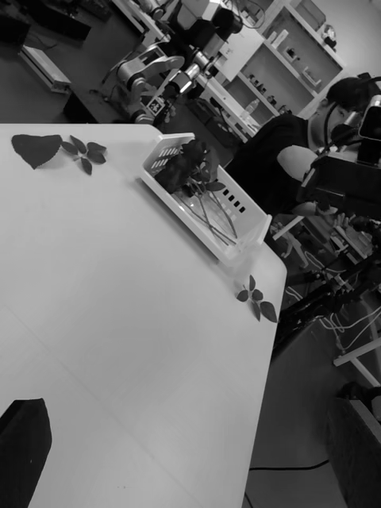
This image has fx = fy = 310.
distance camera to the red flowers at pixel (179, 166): 83 centimetres
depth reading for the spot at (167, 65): 207 centimetres
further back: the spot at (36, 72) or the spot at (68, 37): The spot at (68, 37)
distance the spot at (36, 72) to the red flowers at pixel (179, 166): 219 centimetres
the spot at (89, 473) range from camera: 33 centimetres
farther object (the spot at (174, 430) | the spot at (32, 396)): The spot at (174, 430)
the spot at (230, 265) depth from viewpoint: 77 centimetres
